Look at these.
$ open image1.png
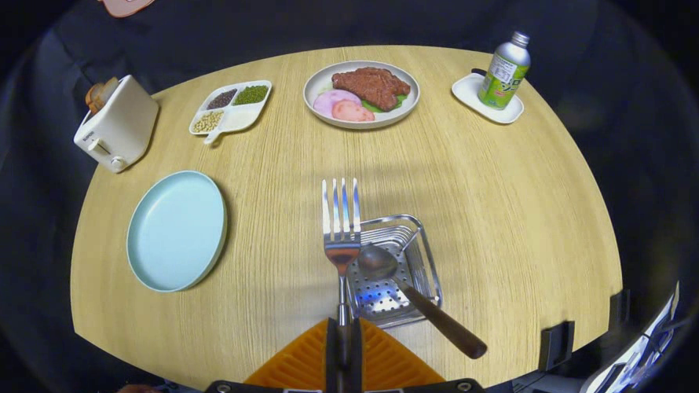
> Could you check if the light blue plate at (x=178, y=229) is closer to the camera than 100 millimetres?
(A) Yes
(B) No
(B)
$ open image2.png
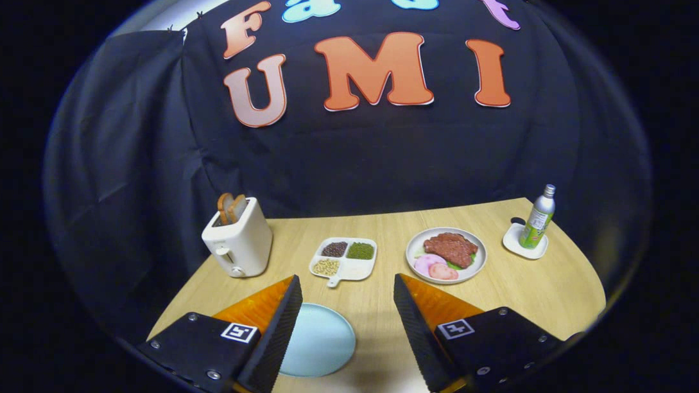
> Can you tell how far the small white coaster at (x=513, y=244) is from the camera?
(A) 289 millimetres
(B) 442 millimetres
(B)
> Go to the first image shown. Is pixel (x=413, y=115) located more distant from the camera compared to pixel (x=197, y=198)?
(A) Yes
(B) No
(A)
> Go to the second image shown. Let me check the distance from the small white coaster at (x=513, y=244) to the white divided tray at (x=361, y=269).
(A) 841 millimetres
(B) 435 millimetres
(B)
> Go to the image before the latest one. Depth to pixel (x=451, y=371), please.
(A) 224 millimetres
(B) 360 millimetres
(A)
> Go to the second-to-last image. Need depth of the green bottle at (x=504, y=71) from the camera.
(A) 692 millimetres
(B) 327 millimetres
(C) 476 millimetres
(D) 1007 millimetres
(B)
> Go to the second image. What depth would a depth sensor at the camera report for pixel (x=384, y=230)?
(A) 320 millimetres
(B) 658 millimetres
(B)
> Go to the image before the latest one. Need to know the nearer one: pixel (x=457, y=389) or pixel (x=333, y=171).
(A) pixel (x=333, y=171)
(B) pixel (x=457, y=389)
(B)
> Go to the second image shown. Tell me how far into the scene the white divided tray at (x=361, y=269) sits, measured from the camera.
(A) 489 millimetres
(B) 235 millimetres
(A)
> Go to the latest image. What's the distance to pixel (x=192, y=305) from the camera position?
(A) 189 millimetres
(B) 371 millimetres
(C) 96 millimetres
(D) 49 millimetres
(B)
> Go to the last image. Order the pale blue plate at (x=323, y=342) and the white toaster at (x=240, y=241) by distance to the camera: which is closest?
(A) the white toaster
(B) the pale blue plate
(B)
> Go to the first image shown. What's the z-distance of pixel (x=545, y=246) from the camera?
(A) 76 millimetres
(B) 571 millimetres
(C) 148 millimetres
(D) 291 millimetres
(D)
